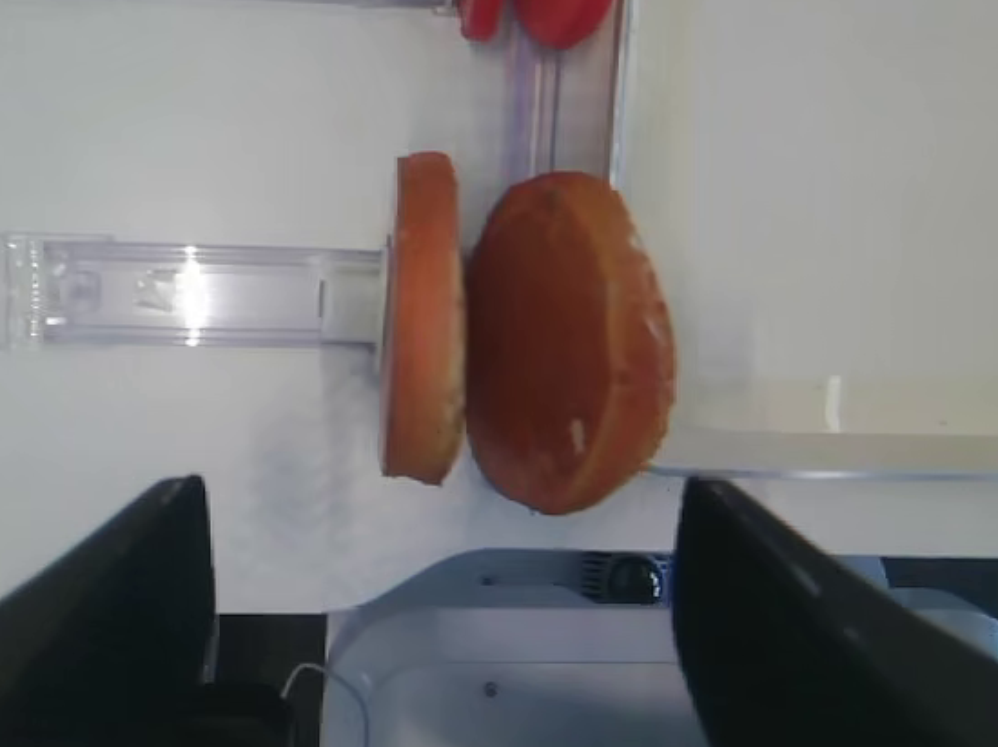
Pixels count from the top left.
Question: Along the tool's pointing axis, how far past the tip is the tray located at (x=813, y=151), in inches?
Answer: 8.1 in.

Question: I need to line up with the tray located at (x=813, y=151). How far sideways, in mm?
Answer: Right by 132 mm.

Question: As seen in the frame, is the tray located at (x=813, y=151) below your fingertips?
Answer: No.

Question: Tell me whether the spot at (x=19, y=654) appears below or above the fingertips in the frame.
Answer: Below.

